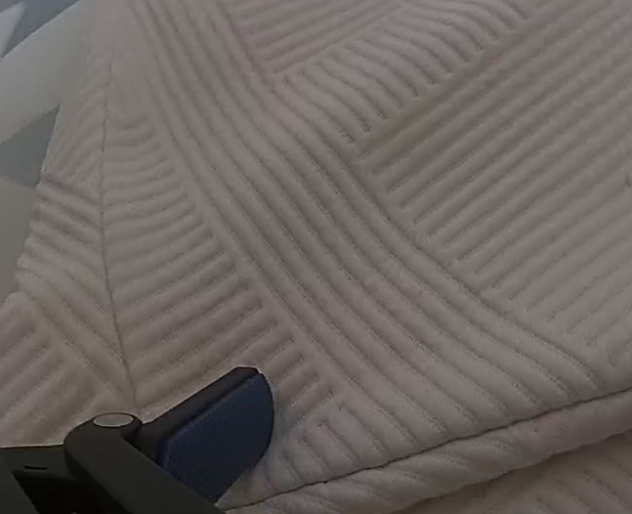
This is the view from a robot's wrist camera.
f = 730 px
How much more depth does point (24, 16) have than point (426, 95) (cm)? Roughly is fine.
12 cm
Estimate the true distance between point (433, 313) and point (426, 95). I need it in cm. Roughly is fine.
7 cm
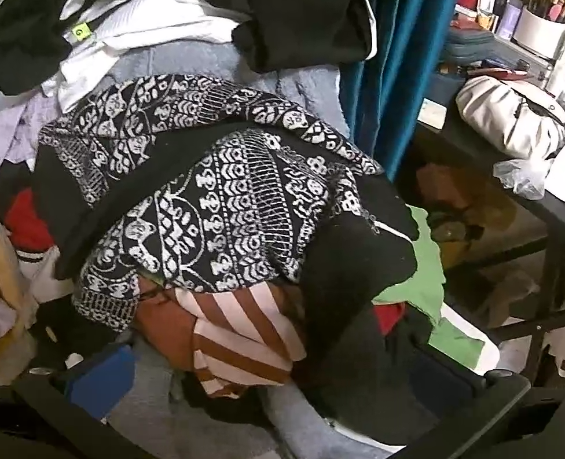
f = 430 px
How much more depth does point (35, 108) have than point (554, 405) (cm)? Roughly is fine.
50 cm
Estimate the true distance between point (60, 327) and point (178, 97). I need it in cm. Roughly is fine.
33 cm
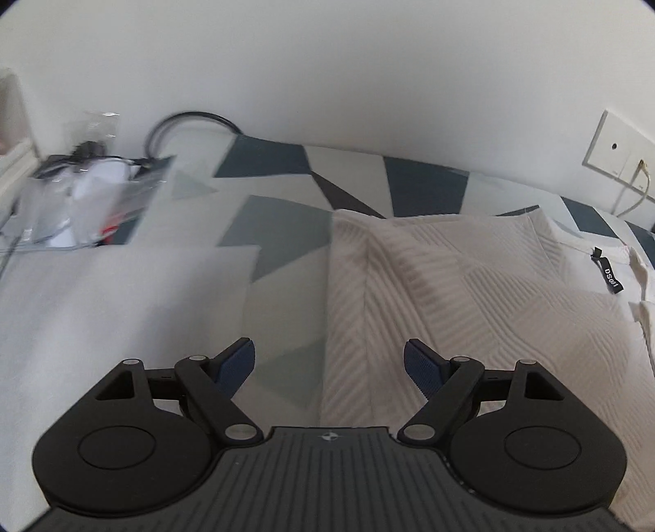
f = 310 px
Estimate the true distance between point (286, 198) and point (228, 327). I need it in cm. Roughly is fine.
15 cm
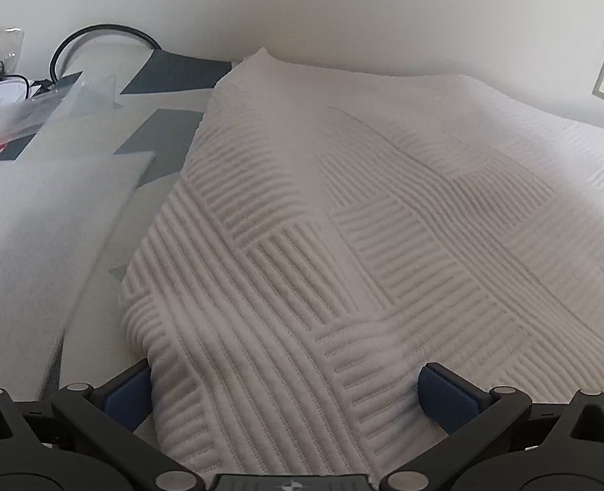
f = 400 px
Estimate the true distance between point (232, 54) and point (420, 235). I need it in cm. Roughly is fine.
29 cm
